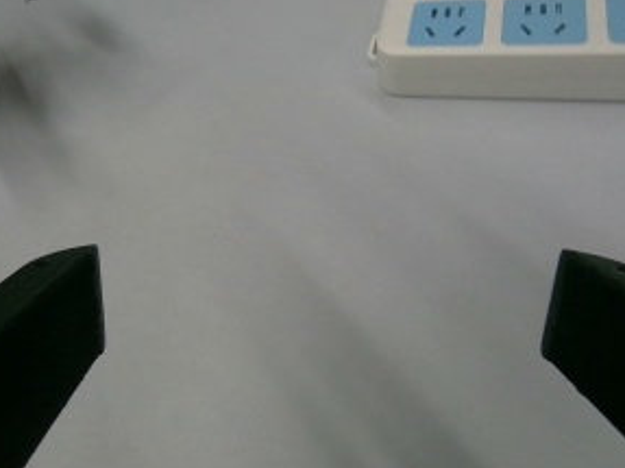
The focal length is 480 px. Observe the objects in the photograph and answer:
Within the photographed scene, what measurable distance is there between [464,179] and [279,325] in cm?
10.7

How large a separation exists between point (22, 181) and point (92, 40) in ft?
0.424

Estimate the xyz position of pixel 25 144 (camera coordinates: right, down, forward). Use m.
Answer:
(-0.190, -0.059, 0.297)

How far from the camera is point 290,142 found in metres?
0.253

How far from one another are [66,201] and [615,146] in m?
0.279

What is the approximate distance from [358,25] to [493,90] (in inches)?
3.85

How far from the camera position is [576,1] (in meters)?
0.224

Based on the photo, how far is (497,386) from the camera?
177 millimetres

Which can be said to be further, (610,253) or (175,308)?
(175,308)

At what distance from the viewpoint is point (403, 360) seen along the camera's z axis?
188 mm

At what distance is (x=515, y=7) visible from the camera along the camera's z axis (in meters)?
0.229

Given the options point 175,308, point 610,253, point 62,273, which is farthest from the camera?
point 175,308

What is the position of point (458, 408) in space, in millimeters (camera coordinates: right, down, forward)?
(52, 63, 176)

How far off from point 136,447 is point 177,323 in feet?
0.175

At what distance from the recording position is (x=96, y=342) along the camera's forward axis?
85mm

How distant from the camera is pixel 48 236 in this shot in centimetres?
25.3

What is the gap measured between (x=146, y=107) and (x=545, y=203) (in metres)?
0.228

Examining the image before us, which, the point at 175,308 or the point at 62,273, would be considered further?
the point at 175,308

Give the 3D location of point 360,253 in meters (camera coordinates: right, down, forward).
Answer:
(0.021, 0.009, 0.213)

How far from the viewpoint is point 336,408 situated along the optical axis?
183 mm

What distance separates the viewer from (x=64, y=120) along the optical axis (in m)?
0.300

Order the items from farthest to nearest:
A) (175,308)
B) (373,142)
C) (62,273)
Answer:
(373,142)
(175,308)
(62,273)

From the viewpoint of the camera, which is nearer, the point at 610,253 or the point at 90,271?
the point at 90,271
